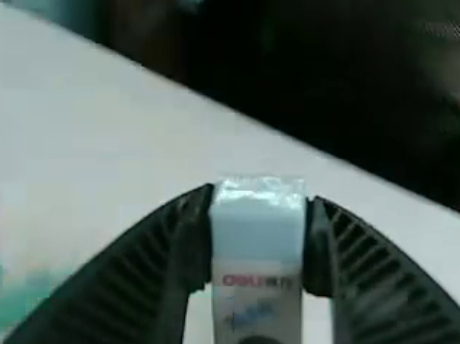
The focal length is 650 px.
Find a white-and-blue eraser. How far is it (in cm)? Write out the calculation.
Location: (255, 308)
Edge pixels: (213, 318), (301, 318)
Size in the image = 301 − 213 = 88 px
Physical size ≈ 1.9 cm
Depth = focal length × physical size ÷ size in the image = 650 × 1.9 ÷ 88 = 14.0 cm
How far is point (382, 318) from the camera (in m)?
0.098
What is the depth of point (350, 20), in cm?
81.2
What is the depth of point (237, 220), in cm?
12.8
